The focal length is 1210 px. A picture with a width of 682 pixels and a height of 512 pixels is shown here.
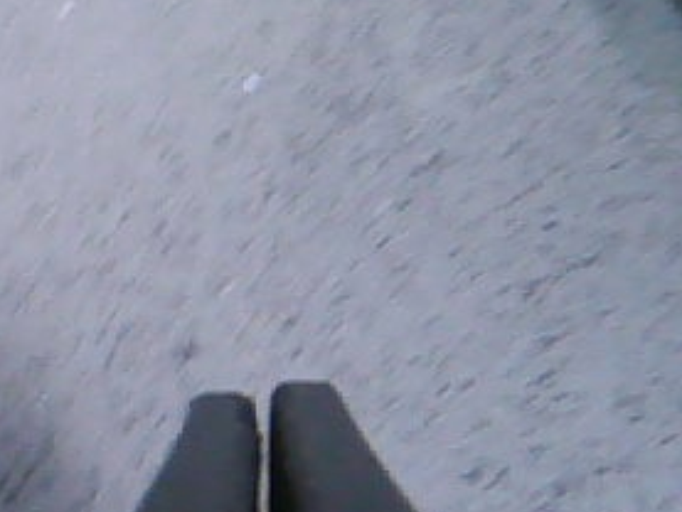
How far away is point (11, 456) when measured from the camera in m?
0.248

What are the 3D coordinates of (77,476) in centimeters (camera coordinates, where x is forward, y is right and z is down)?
(24.9, -5.3, 4.4)

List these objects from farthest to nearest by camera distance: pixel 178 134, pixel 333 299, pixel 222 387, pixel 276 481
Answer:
pixel 178 134, pixel 333 299, pixel 222 387, pixel 276 481

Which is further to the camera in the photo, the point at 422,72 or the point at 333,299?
the point at 422,72

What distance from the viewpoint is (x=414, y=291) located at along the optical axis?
0.291 m

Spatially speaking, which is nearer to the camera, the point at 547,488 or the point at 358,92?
the point at 547,488

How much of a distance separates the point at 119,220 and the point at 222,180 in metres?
0.028

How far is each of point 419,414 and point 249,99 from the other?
9.7 cm

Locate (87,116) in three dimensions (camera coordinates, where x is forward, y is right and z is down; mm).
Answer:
(303, -64, -35)

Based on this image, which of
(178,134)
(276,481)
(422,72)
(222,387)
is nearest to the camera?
(276,481)

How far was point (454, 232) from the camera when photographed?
0.998 feet

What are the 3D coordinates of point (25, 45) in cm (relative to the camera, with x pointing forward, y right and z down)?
(31.3, -8.3, -5.5)

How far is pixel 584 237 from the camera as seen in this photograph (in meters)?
0.310

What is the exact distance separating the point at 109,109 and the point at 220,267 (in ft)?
0.179

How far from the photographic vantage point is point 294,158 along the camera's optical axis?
0.308m

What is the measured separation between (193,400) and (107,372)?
23mm

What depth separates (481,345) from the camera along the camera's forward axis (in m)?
0.286

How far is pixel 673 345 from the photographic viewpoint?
29.6 centimetres

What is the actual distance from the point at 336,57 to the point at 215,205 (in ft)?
0.207

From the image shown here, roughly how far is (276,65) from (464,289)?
0.081 metres

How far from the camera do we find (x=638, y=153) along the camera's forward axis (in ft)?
1.084

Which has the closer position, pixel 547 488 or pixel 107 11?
pixel 547 488

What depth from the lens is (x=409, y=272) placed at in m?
0.294
